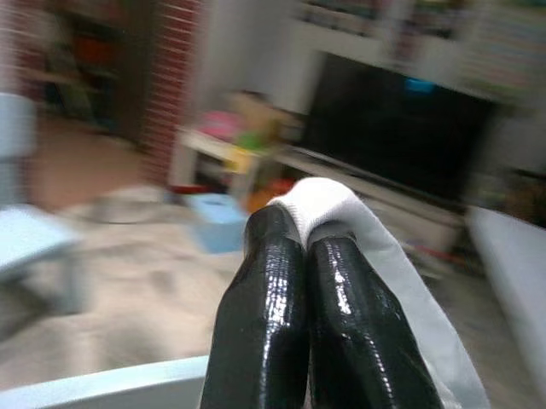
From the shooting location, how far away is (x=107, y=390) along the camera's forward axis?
314 millimetres

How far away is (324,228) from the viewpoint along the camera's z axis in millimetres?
88

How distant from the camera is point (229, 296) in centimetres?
6.7

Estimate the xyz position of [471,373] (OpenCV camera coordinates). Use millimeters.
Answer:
(60, 51, 104)

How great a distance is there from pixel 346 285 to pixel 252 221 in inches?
1.28

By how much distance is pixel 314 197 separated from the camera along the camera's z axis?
0.10 meters

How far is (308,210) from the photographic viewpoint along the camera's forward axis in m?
0.09

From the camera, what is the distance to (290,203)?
0.10 m

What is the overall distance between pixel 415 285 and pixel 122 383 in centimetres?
32.0

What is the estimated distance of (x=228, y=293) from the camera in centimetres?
6.9

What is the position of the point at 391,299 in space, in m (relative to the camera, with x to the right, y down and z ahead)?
(0.022, 0.018, 0.064)

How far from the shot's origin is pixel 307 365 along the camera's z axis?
0.211 ft

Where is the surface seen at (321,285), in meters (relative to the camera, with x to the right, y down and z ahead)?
(0.009, 0.016, 0.067)

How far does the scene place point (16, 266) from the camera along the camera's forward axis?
83.3 cm
